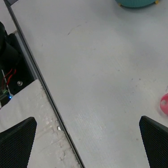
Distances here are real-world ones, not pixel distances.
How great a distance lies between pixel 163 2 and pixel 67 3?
10.41 inches

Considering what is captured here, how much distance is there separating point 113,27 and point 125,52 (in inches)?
3.24

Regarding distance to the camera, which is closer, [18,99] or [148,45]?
[148,45]

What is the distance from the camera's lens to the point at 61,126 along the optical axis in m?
0.38

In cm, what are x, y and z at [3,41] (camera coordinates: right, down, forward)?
(-18.9, -10.1, 42.8)

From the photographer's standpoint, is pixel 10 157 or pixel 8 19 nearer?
pixel 10 157

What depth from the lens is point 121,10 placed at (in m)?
0.45

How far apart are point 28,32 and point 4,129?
0.28m

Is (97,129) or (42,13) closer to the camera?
(97,129)

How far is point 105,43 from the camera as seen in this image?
43.0 centimetres

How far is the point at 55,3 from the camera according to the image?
0.55m

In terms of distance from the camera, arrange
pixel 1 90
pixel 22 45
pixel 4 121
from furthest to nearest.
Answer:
1. pixel 22 45
2. pixel 1 90
3. pixel 4 121

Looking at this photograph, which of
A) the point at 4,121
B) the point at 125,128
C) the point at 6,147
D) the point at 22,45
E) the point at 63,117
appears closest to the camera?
the point at 6,147

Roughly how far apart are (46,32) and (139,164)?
41.0 cm

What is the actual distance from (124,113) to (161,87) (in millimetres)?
88

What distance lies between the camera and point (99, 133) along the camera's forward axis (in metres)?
0.35

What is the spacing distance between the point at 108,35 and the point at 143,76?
0.459 feet

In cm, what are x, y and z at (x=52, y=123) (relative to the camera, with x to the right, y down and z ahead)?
(-7.0, 8.7, 38.8)

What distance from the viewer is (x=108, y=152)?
1.080ft

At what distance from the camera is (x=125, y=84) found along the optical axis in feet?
1.22

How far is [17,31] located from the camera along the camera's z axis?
1.801 ft

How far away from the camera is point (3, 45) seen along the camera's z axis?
16.92 inches

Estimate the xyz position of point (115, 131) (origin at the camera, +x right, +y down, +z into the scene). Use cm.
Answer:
(6.2, 9.4, 34.0)
